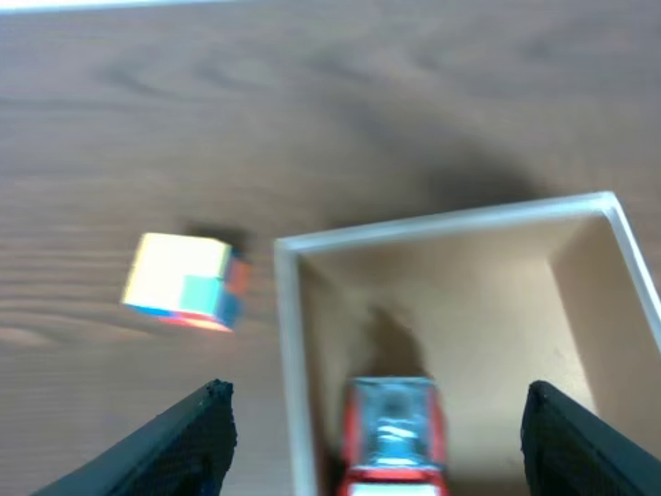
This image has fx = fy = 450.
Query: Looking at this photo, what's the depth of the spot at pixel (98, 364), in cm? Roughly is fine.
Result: 33 cm
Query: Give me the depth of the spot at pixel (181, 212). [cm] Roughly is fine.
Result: 37 cm
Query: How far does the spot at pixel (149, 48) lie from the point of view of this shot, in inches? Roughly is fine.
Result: 17 in
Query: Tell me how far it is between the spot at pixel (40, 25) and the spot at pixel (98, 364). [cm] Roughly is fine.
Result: 35 cm
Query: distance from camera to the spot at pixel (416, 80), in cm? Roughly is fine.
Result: 40 cm
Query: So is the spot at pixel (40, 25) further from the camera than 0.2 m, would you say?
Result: Yes
